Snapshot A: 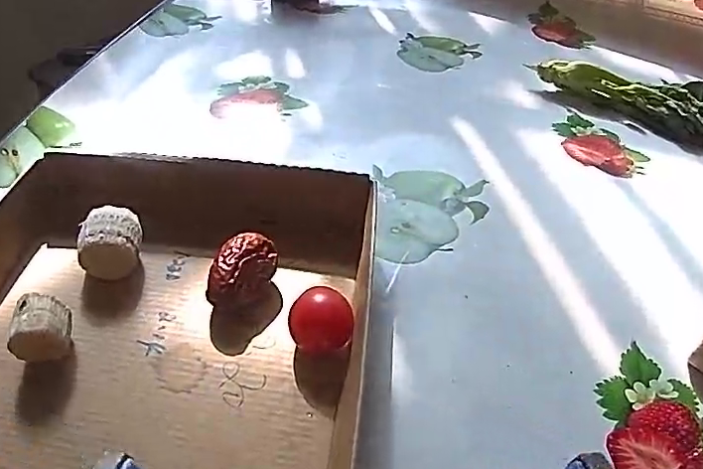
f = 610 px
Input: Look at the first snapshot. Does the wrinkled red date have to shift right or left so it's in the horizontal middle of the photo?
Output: right
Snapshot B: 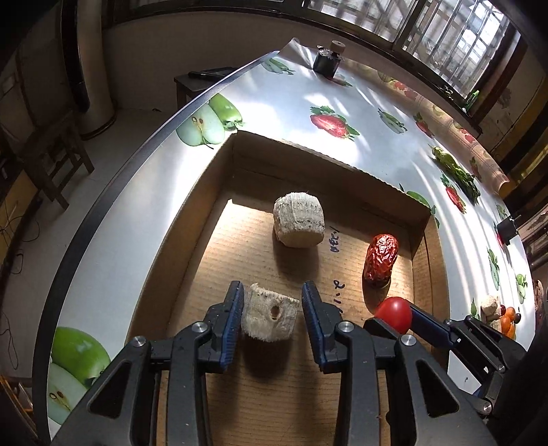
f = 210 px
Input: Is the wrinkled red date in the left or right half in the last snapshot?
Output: right
